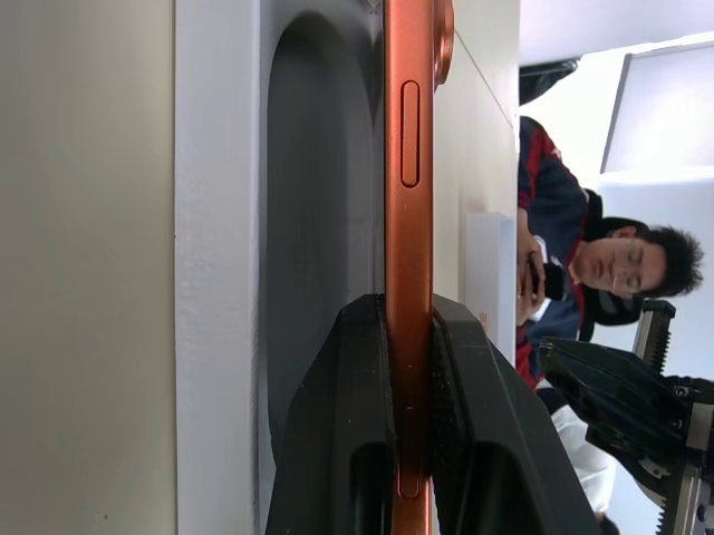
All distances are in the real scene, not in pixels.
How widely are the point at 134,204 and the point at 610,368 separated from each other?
0.178 meters

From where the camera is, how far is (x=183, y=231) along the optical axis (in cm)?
8.7

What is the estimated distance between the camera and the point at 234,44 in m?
0.081

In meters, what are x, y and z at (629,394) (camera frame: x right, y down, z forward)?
(0.109, 0.050, 0.175)

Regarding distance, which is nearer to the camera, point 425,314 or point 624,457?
point 425,314

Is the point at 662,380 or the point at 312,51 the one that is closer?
the point at 312,51

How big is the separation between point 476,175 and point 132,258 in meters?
0.349

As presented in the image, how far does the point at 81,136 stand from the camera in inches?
2.97

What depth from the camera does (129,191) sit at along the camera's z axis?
0.082m

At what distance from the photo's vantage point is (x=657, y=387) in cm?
17.7

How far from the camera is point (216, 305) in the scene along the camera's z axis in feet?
0.275

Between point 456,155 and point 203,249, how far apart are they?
279 mm

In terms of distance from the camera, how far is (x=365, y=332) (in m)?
0.073

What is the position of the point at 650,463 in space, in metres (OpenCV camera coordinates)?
(0.122, 0.081, 0.181)

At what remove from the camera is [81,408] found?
0.077 metres

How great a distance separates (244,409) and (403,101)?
0.207 ft

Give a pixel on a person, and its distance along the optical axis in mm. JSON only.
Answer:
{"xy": [581, 255], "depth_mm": 1008}

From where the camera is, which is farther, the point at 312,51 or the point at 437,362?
the point at 312,51
